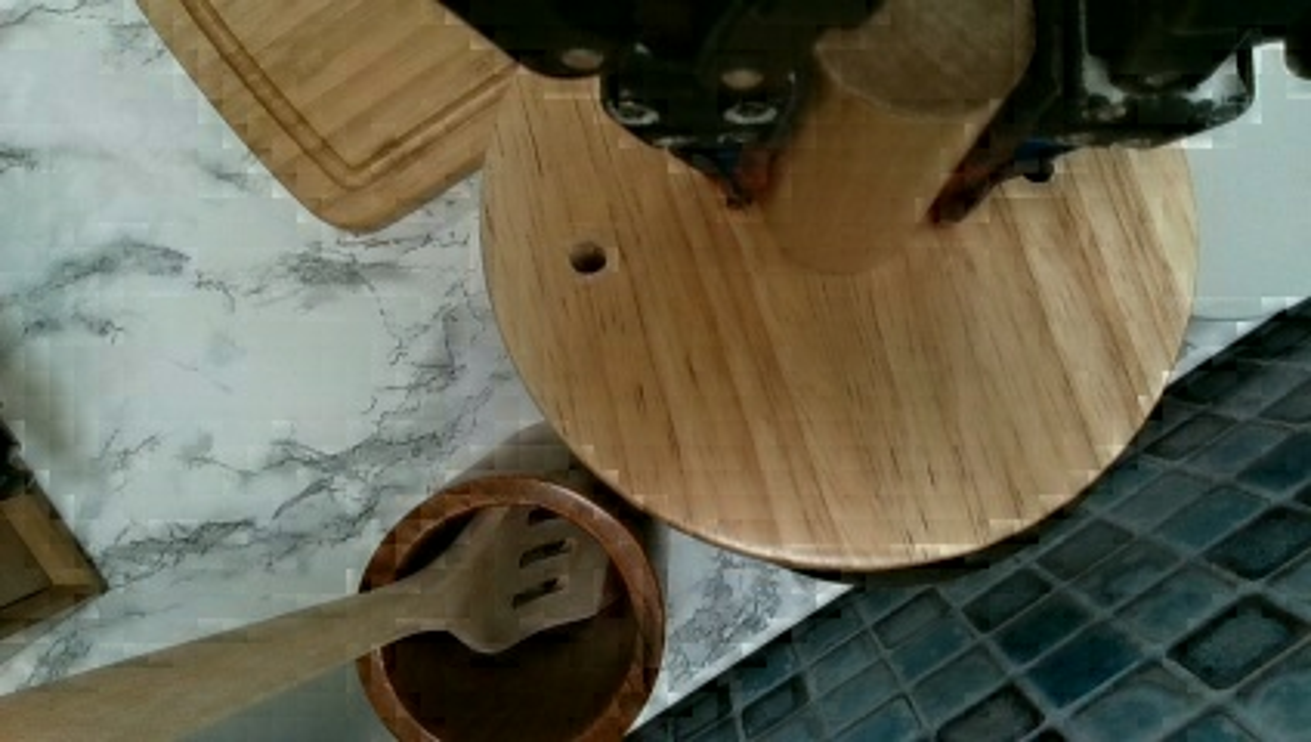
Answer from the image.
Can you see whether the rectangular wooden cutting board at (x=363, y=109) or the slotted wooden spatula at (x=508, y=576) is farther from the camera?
the rectangular wooden cutting board

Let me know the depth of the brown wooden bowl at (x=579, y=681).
32.2 centimeters

